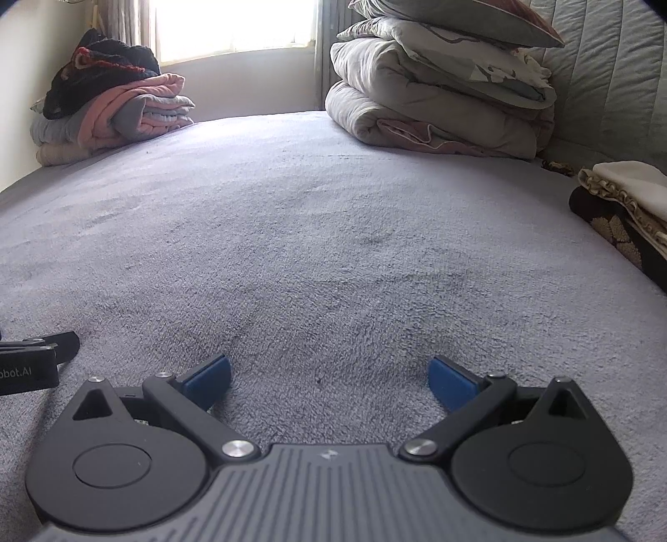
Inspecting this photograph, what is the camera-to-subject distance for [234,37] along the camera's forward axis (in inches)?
73.45

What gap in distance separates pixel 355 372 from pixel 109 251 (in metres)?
0.258

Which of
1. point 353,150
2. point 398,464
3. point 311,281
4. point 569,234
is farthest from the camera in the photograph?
point 353,150

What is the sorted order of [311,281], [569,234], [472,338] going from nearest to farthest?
[472,338]
[311,281]
[569,234]

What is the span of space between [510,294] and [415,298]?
7.1cm

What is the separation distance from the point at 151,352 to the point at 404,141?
23.28 inches

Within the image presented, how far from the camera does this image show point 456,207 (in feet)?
1.036

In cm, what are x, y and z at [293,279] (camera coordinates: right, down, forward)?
(-2.4, -0.2, 20.5)

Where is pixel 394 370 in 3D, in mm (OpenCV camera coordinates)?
(31, 42, 144)

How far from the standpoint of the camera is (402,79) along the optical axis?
0.490m

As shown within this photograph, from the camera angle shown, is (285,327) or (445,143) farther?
(445,143)

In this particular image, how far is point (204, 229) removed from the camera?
0.904 ft

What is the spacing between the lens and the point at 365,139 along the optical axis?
60.0 centimetres

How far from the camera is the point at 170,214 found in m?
0.310

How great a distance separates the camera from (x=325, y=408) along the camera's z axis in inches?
5.01

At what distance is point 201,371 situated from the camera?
0.107 m

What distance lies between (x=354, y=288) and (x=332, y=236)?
75 millimetres

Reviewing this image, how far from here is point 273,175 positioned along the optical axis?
402 mm

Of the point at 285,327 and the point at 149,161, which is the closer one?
the point at 285,327

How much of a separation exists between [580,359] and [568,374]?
0.019 meters

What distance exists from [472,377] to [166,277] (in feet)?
0.680

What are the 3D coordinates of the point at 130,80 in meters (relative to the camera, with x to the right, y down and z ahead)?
(-0.762, -0.775, 0.815)

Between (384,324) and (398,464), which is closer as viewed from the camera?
(398,464)
